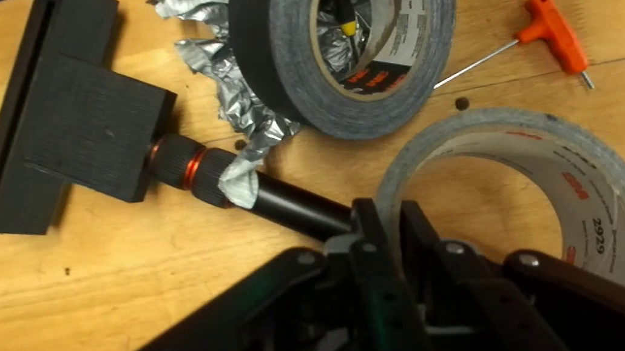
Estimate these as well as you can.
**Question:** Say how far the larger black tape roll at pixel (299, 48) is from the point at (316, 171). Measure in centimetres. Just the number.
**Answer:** 12

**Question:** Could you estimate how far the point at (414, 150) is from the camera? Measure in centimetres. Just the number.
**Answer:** 17

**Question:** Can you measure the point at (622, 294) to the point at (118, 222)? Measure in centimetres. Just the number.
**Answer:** 32

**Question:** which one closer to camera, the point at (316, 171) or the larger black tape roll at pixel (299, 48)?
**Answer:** larger black tape roll at pixel (299, 48)

